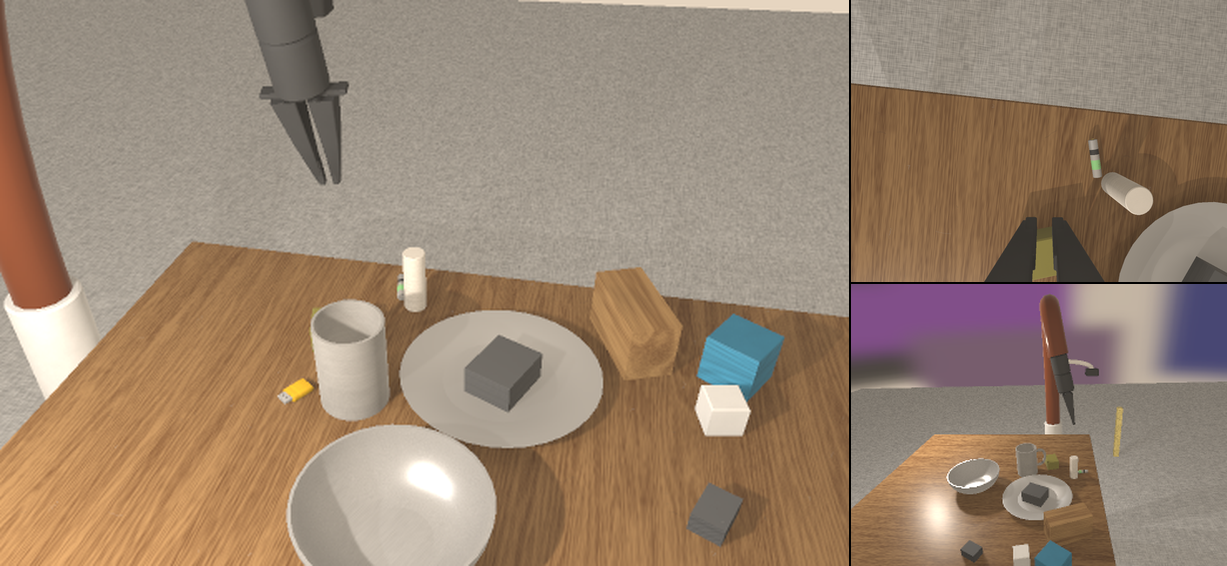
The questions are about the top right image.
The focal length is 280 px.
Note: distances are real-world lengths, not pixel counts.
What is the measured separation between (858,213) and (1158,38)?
114.4cm

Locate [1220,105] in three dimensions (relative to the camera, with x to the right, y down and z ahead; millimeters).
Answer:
(732, -144, 1142)

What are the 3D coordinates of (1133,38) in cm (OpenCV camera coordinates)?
(36.9, -39.7, 110.1)

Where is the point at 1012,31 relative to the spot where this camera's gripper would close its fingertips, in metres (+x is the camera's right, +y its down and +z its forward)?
(-0.103, -0.463, 0.898)

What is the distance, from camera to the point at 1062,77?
1092 millimetres

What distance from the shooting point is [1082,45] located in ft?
3.575

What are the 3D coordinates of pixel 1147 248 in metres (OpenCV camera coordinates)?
(0.128, 0.127, 0.333)

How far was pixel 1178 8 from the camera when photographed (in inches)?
43.54

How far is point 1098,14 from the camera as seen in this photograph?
1086 millimetres

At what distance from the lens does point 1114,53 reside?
110.0 centimetres

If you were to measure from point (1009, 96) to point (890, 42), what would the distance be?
47.7 centimetres

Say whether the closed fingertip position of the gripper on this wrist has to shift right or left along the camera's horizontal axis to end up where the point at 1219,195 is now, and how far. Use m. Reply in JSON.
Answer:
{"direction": "right", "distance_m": 0.219}

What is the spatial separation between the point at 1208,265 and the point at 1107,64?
896 mm

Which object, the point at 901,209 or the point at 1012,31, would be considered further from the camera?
the point at 1012,31

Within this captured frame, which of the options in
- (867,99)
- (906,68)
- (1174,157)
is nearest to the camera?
(867,99)

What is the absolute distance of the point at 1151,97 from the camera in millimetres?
1121

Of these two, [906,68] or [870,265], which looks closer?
[870,265]

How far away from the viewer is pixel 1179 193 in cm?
34.4

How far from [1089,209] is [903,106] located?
24.5cm

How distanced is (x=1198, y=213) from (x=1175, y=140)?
89mm

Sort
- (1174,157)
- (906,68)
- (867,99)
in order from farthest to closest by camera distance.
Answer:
1. (906,68)
2. (1174,157)
3. (867,99)

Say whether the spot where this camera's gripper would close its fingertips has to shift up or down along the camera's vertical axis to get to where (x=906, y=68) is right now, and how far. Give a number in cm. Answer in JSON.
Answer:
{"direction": "up", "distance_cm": 31.8}

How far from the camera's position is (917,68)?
3.456 feet

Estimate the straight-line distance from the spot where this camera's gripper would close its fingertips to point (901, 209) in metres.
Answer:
0.224

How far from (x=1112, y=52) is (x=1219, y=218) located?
0.880 m

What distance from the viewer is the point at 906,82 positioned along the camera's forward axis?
1.054 metres

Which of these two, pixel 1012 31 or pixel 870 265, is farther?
pixel 1012 31
